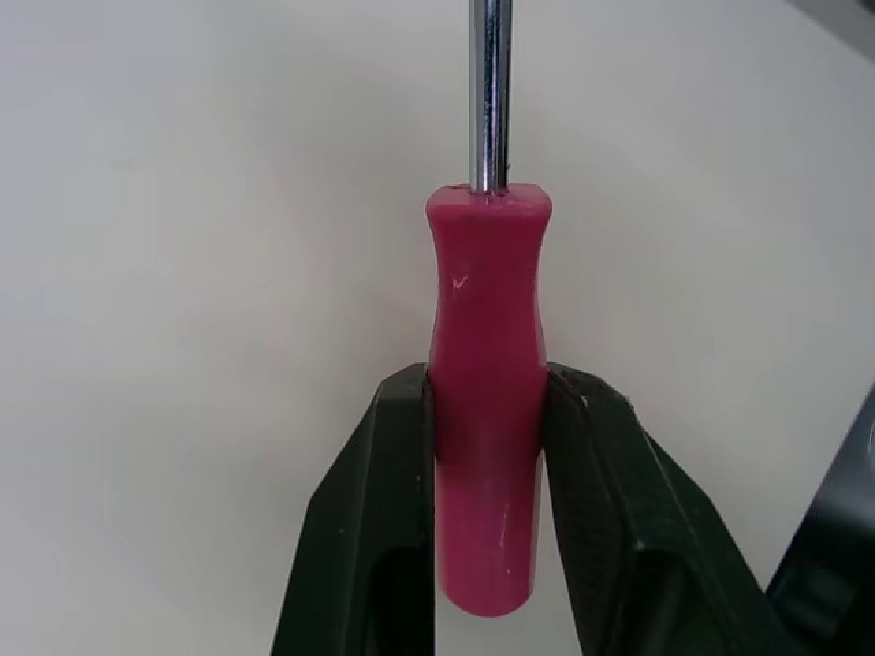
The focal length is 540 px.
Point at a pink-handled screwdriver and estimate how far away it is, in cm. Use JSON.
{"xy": [487, 365], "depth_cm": 8.4}
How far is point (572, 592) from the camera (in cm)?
7.7
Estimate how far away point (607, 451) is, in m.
0.067
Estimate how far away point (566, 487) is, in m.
0.078
